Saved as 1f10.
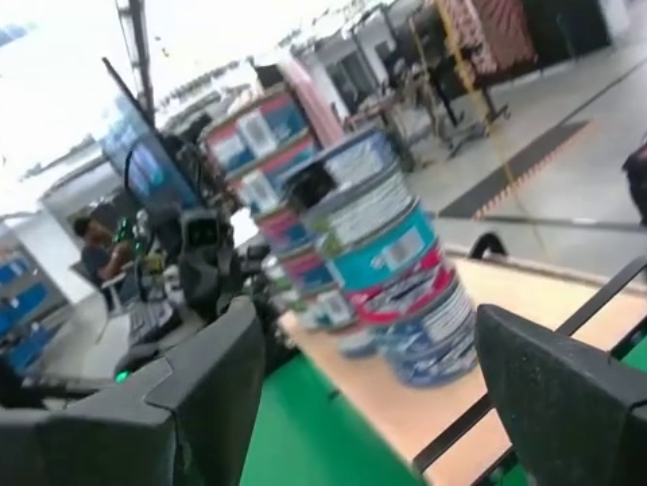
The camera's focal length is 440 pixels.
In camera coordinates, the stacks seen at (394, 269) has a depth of 0.30 m.
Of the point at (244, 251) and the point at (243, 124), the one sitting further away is the point at (244, 251).
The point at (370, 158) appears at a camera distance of 0.28 m.
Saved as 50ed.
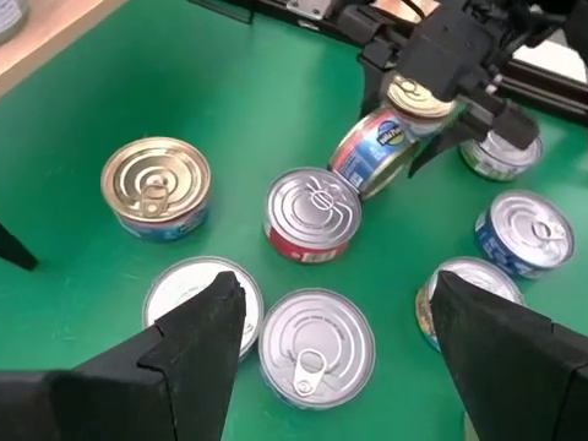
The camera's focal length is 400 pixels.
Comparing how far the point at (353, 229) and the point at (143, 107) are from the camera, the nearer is the point at (353, 229).
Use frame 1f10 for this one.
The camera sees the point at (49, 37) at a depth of 3.76 m.
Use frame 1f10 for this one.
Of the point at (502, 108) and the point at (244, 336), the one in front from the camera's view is the point at (244, 336).
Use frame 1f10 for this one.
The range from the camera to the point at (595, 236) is 2.19 m.
